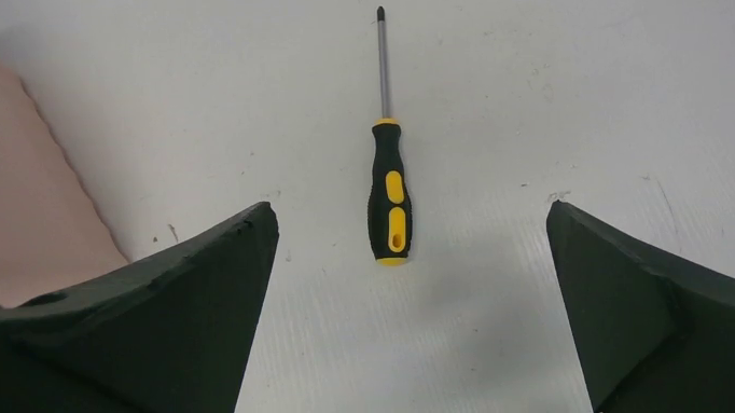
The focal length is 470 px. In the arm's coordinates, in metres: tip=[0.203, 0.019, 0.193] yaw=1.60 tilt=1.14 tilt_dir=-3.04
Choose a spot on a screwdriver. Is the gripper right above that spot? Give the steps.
Screwdriver: at (389, 202)
Where the gripper would land: (456, 248)
Gap right in the image: about -0.042 m
Gap up in the image: about 0.029 m
Image right, in the arm's axes = (cos(yaw), sin(yaw)) = (cos(1.60), sin(1.60)) = (-0.029, 1.000)
Image up, in the arm's axes = (-sin(yaw), cos(yaw)) = (-1.000, -0.029)
Move = gap right * image right + gap up * image up = -0.042 * (-0.029, 1.000) + 0.029 * (-1.000, -0.029) = (-0.028, -0.043) m
Goal = tip + move = (0.203, 0.019) + (-0.028, -0.043) = (0.175, -0.024) m
Distance to move = sqrt((-0.028)^2 + (-0.043)^2) = 0.051 m
Lined up (within 0.02 m)? 0.051 >= 0.02, so no
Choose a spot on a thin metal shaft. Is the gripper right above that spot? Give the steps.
Thin metal shaft: at (380, 13)
Where the gripper would land: (456, 248)
Gap right in the image: about -0.056 m
Gap up in the image: about 0.185 m
Image right, in the arm's axes = (cos(yaw), sin(yaw)) = (cos(1.60), sin(1.60)) = (-0.029, 1.000)
Image up, in the arm's axes = (-sin(yaw), cos(yaw)) = (-1.000, -0.029)
Move = gap right * image right + gap up * image up = -0.056 * (-0.029, 1.000) + 0.185 * (-1.000, -0.029) = (-0.183, -0.061) m
Goal = tip + move = (0.203, 0.019) + (-0.183, -0.061) = (0.020, -0.042) m
Distance to move = sqrt((-0.183)^2 + (-0.061)^2) = 0.193 m
Lined up (within 0.02 m)? 0.193 >= 0.02, so no
